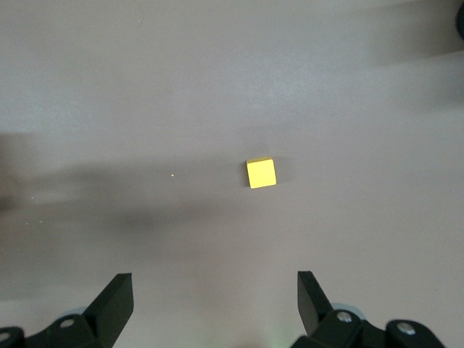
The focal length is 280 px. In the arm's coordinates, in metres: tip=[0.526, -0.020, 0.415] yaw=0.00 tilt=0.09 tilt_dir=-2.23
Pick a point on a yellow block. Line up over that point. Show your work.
Yellow block: pixel (262, 172)
Where the gripper would land: (237, 166)
Error right in the image ≈ 0.048 m
Error up in the image ≈ -0.005 m
Image right, in the arm's axes = (cos(yaw), sin(yaw)) = (cos(0.00), sin(0.00)) = (1.000, 0.000)
Image up, in the arm's axes = (-sin(yaw), cos(yaw)) = (0.000, 1.000)
Move = error right · image right + error up · image up = 0.048 · (1.000, 0.000) + (-0.005) · (0.000, 1.000) = (0.048, -0.005) m
New position = tip + move = (0.526, -0.020) + (0.048, -0.005) = (0.574, -0.025) m
Distance to move = √(0.048² + (-0.005)²) = 0.048 m
Lined up already (within 0.02 m)? 0.048 ≥ 0.02, so no
